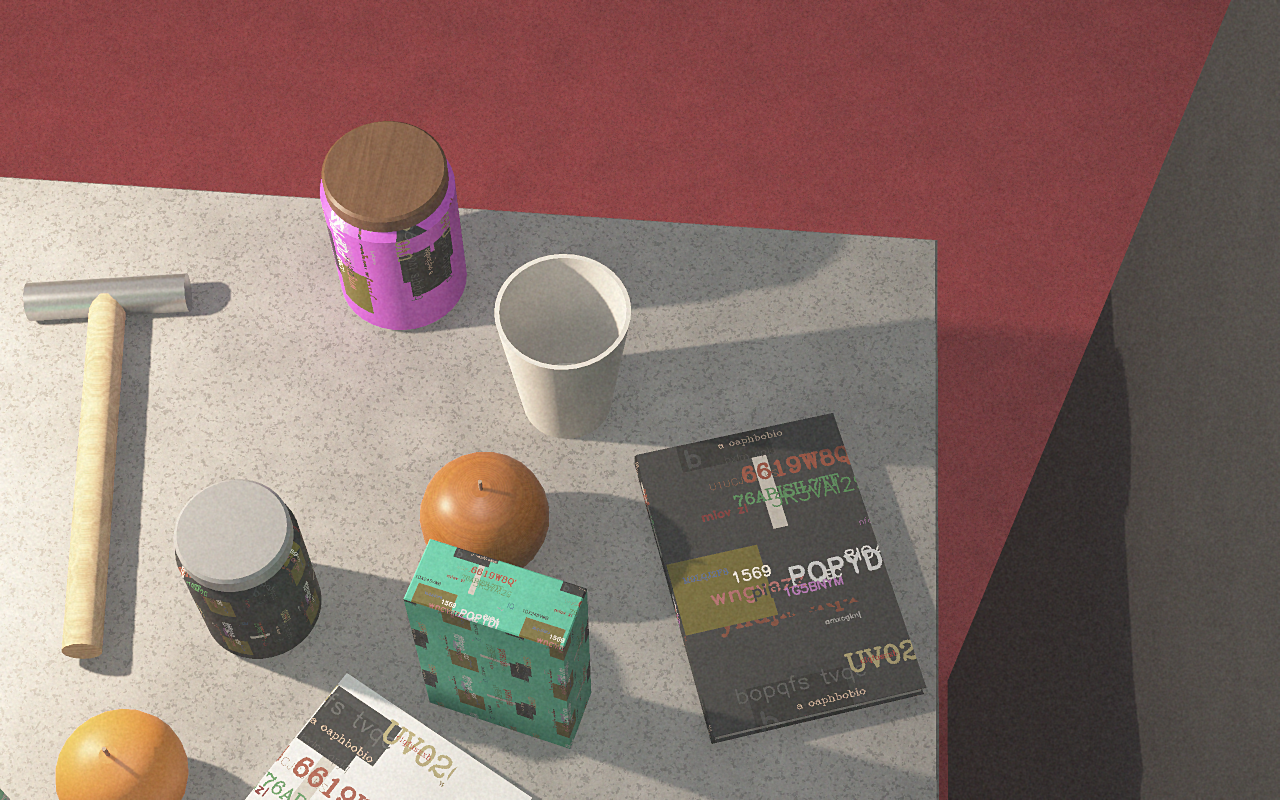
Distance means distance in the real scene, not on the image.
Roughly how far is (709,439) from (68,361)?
1.464 ft

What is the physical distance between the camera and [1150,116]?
2.509 metres

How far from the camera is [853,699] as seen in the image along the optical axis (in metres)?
1.160

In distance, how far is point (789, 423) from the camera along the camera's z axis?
1.256 m

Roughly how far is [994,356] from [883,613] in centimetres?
118.3

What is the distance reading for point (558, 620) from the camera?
102.2cm

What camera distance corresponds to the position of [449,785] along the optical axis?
112.1 cm

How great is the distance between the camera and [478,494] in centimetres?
115.7

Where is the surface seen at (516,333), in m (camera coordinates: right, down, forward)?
(-0.081, -0.044, 1.227)

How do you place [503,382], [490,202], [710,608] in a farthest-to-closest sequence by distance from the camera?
1. [490,202]
2. [503,382]
3. [710,608]

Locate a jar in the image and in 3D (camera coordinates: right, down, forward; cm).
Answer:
[247,568], at (-22.8, 9.8, 108.6)

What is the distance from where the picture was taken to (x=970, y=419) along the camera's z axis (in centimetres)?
227.6

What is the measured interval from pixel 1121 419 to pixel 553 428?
0.412 metres

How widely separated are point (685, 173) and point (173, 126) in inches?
26.98

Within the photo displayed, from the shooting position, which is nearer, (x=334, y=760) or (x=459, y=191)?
(x=334, y=760)

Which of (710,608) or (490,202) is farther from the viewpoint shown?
(490,202)

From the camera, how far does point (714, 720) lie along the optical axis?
1152 millimetres

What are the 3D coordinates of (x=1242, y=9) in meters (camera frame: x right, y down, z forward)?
(0.355, -0.230, 1.100)
